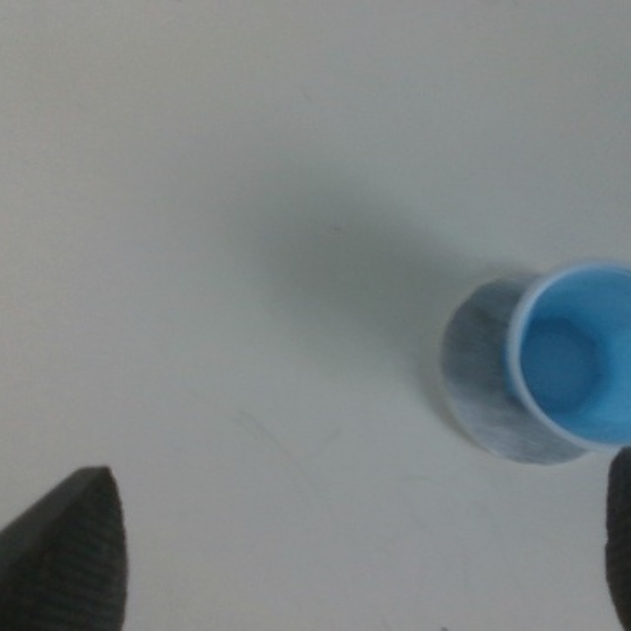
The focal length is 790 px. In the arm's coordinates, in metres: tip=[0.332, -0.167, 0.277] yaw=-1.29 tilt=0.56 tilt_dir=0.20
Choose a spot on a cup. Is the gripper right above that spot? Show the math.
Cup: pixel (605, 353)
Going straight down, the gripper lands at: (343, 478)
Gap right in the picture ≈ 0.115 m
Gap up in the picture ≈ 0.048 m
Picture right, in the arm's axes = (cos(yaw), sin(yaw)) = (cos(-1.29), sin(-1.29)) = (0.277, -0.961)
Picture up, in the arm's axes = (-sin(yaw), cos(yaw)) = (0.961, 0.277)
Move = gap right * picture right + gap up * picture up = 0.115 * (0.277, -0.961) + 0.048 * (0.961, 0.277) = (0.078, -0.097) m
Goal = tip + move = (0.332, -0.167) + (0.078, -0.097) = (0.410, -0.264) m
Distance to move = sqrt(0.078^2 + (-0.097)^2) = 0.124 m
Lined up (within 0.02 m)? 0.124 >= 0.02, so no
